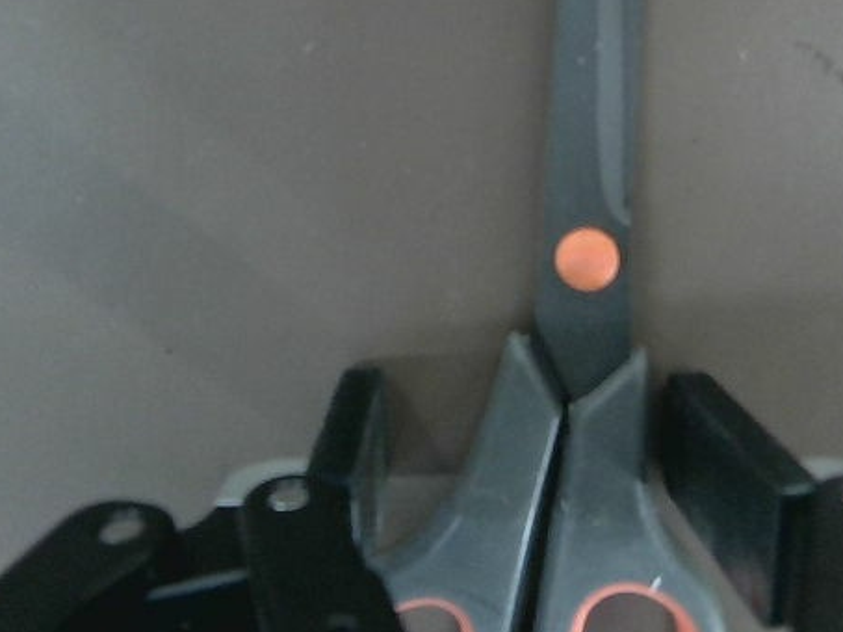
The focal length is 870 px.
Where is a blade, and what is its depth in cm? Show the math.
Pixel: (585, 328)
Edges: (553, 73), (636, 76)
Size in the image = √((636 - 553)² + (76 - 73)²) = 83 px
True size ≈ 1.3 cm
Distance from the camera = focal length · true size / size in the image = 870 · 1.3 / 83 = 13.6 cm
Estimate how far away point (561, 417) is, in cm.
13.9
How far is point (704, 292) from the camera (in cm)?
14.2
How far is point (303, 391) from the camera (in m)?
0.148
